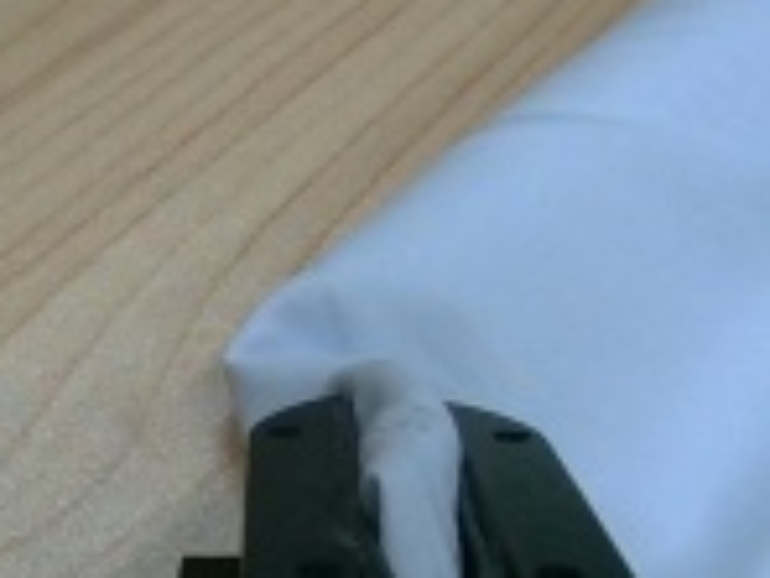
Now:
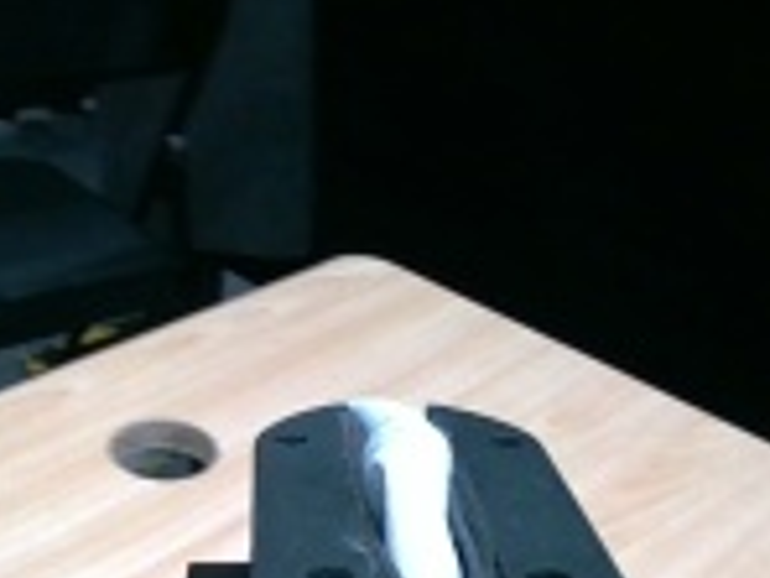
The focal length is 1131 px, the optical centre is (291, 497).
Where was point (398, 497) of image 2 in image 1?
moved
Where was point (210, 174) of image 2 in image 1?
out of view
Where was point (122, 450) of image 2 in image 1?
out of view
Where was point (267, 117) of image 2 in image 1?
out of view
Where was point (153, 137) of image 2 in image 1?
out of view
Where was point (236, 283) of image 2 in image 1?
out of view
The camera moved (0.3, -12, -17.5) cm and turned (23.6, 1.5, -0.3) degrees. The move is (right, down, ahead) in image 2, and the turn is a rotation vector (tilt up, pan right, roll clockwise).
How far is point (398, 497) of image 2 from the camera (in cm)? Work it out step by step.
In image 1: it moved, so can't triangulate
Depth ≈ 10.0 cm
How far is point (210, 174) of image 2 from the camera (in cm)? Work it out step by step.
In image 1: out of view, so can't triangulate
Depth ≈ 143.9 cm
